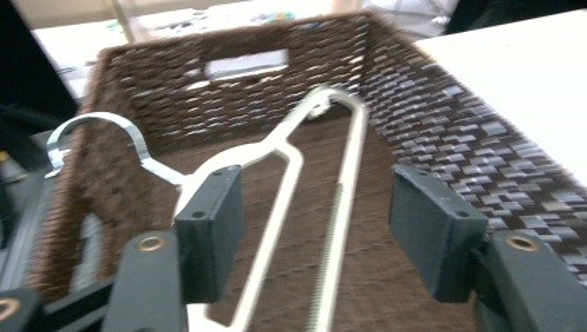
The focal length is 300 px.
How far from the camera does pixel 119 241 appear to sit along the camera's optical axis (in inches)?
8.43

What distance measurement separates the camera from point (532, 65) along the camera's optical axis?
0.446 meters

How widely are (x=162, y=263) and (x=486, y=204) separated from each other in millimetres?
220

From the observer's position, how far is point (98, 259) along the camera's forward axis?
0.184 meters

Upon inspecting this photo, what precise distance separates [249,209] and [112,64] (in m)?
0.179

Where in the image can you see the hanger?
[277, 201]

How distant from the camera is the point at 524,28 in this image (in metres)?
0.565

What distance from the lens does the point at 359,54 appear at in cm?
33.5

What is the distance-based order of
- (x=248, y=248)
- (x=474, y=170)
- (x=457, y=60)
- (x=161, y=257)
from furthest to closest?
1. (x=457, y=60)
2. (x=248, y=248)
3. (x=474, y=170)
4. (x=161, y=257)

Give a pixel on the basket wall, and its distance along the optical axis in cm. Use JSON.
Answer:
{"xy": [449, 116], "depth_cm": 22.9}

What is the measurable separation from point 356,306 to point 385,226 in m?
0.078

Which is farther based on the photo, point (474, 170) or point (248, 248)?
point (248, 248)

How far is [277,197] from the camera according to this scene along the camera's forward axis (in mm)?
291

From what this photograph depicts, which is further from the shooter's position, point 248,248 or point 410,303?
point 248,248

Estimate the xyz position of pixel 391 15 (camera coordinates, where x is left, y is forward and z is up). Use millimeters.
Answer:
(-650, 1995, 1006)

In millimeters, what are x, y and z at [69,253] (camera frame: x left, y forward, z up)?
(118, 158, -46)

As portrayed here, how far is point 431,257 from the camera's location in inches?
3.10

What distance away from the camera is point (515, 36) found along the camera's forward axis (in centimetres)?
54.3

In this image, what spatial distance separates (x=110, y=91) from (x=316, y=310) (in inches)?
9.47
